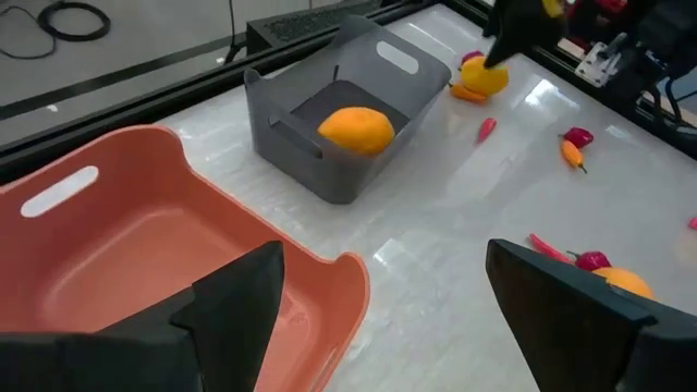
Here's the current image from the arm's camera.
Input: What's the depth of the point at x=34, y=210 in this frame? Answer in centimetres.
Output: It's about 22.0 centimetres away.
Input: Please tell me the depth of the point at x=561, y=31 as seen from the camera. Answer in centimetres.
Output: Around 35.3 centimetres.
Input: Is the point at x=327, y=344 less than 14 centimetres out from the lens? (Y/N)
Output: N
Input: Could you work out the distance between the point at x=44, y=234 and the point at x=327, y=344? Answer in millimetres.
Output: Looks like 196 millimetres.
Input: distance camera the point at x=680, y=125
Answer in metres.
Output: It's 0.573 metres away.
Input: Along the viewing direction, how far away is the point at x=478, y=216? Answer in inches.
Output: Close to 14.8 inches.
